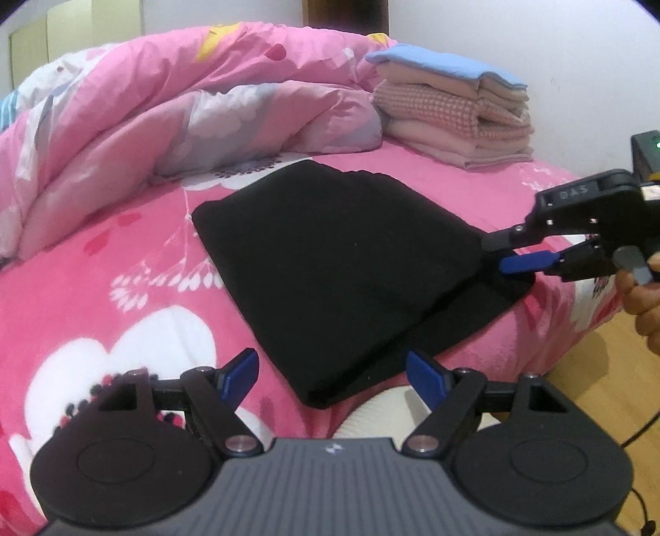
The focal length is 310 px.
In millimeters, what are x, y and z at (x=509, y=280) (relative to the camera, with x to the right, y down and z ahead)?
(161, 0, 245)

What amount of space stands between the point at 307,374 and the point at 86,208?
48.2 centimetres

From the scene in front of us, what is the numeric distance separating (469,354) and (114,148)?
1.794 ft

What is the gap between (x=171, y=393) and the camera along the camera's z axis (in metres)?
0.087

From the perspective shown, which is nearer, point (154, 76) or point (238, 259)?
point (238, 259)

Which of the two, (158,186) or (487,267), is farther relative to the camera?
(158,186)

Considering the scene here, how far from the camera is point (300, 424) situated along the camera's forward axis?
166mm

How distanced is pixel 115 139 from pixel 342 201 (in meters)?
0.384

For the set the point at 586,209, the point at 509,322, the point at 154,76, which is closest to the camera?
the point at 586,209

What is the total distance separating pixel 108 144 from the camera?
0.357 meters

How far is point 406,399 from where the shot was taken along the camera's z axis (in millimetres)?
170

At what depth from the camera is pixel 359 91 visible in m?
0.568

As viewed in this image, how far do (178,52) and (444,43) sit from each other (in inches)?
65.50

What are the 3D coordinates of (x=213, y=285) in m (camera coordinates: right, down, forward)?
(-0.103, 0.004, 0.254)

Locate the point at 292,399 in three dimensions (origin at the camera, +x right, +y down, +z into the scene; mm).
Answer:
(-24, 72, 175)

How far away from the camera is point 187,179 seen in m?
0.505

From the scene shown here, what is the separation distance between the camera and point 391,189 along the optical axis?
0.346 metres

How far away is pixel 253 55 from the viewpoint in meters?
0.457

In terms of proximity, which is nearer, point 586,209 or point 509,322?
point 586,209

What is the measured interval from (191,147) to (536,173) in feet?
2.123

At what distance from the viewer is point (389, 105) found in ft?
1.931

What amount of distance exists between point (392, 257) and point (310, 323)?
0.314 feet

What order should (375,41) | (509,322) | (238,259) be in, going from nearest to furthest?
1. (509,322)
2. (238,259)
3. (375,41)
